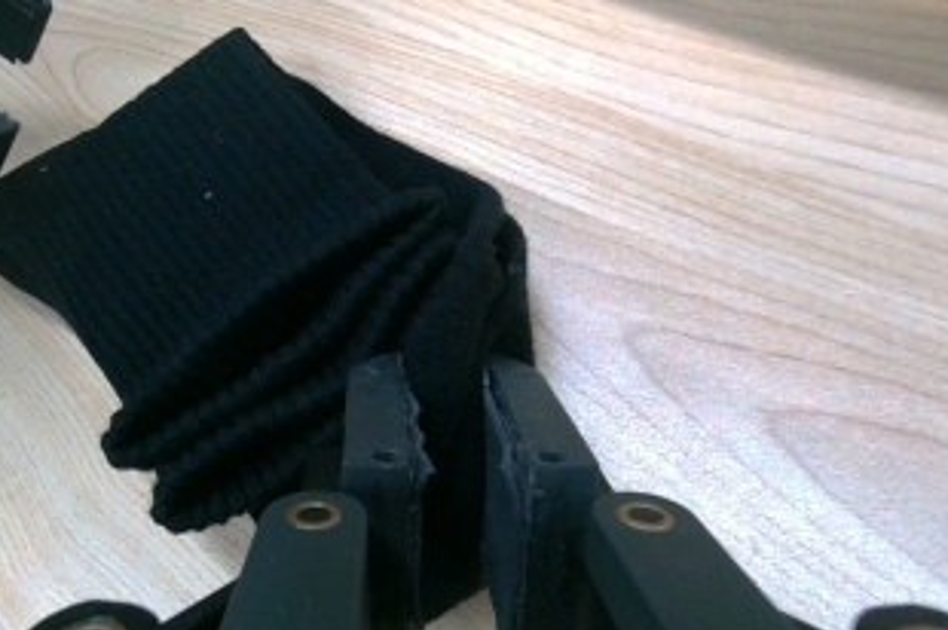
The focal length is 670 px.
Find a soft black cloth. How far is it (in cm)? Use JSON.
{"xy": [255, 249], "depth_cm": 14.4}
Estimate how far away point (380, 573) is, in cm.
7.5
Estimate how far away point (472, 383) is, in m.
0.097
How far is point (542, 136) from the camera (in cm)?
15.2
